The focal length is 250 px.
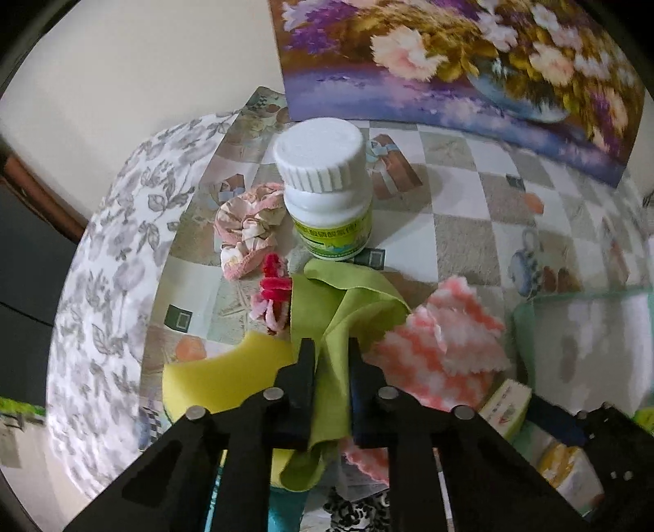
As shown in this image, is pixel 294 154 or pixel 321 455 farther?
pixel 294 154

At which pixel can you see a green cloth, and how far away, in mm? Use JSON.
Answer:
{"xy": [347, 299], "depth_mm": 153}

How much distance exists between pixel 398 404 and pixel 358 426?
0.01 meters

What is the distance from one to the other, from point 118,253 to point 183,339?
192mm

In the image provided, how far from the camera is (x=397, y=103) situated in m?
0.24

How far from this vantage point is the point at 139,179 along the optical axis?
1.008 feet

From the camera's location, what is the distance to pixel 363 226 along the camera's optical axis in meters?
0.16

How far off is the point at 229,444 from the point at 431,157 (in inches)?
11.34

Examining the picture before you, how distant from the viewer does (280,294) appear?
0.16 m

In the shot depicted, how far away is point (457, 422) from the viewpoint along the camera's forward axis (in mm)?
61

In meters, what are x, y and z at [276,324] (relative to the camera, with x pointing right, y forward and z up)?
(-0.032, 0.163, -0.029)

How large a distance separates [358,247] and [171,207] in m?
0.24

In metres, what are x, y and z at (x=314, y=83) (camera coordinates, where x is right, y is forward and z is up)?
(-0.013, 0.235, 0.240)

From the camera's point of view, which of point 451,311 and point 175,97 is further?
point 175,97

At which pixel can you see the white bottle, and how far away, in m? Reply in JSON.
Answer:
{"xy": [327, 183], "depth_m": 0.119}

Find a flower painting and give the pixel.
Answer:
[470, 61]

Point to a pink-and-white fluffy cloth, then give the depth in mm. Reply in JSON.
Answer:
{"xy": [442, 351], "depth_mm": 108}

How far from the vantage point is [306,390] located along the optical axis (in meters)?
0.08

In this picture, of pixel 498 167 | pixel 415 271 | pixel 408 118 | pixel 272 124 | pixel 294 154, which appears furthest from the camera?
pixel 272 124

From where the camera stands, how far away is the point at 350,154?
0.364 feet

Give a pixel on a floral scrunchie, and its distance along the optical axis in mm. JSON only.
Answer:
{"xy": [247, 228], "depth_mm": 195}

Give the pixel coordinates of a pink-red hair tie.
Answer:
(272,290)

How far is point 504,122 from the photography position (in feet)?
0.70
